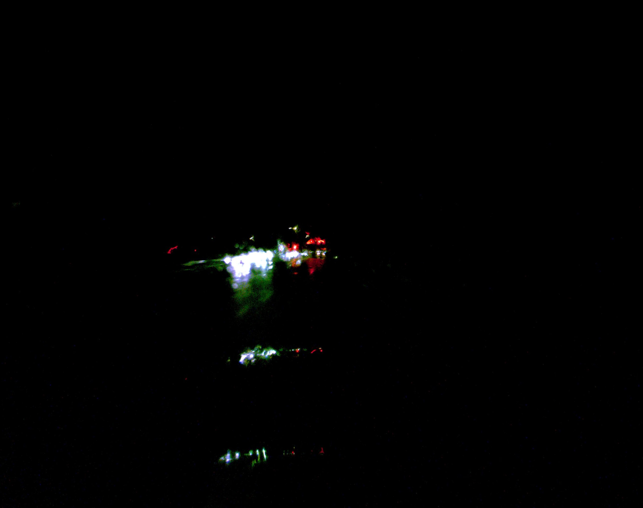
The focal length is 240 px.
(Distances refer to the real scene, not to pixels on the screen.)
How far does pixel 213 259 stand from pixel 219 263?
24.2 feet

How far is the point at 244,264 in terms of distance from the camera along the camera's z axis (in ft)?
123

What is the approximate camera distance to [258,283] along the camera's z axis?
12.0 meters

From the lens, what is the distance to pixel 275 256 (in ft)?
183

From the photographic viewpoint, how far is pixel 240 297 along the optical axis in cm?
820

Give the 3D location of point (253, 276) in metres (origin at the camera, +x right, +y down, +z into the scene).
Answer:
(-4.74, 1.54, 15.70)

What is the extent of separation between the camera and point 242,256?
37390mm

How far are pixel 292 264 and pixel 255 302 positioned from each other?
49.0m

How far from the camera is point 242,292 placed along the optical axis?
31.1ft

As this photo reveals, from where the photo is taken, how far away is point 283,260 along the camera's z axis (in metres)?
56.0

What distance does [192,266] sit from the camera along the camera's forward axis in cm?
2899

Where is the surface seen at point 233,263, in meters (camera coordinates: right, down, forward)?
(-14.21, 1.58, 36.98)

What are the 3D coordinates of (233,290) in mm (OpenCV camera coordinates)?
(-3855, 1556, 9994)

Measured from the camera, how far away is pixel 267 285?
11441 millimetres
